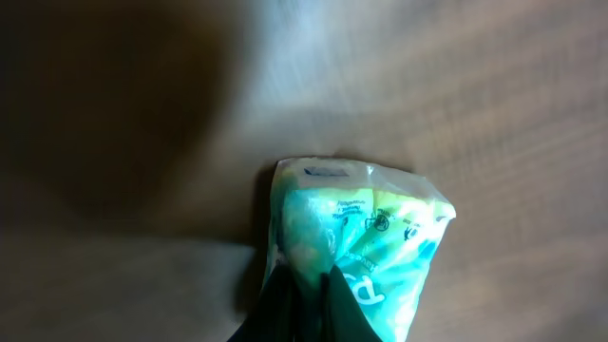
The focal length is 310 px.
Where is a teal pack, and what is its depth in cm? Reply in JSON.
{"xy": [362, 215], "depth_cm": 8.5}
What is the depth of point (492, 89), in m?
0.10
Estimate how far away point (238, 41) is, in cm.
7.7
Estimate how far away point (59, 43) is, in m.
0.07
